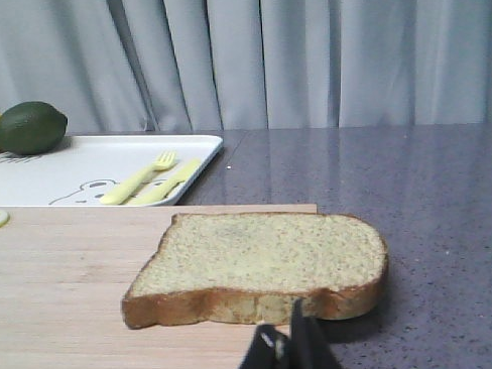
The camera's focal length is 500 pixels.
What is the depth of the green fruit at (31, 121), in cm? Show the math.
True size ~ 6.8 cm
Edge pixels: (31, 101), (31, 154)
Size in pixels = 154 - 101 = 53 px
Distance = focal length * true size / size in pixels = 500 * 6.8 / 53 = 64.2 cm
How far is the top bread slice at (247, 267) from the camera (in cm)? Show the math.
True size ~ 14.0 cm
Edge pixels: (140, 271), (387, 264)
Size in pixels = sqrt((387 - 140)**2 + (271 - 264)**2) = 247 px
Distance = focal length * true size / size in pixels = 500 * 14.0 / 247 = 28.3 cm
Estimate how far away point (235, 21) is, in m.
0.709
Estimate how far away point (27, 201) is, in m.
0.490
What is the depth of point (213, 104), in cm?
76.1
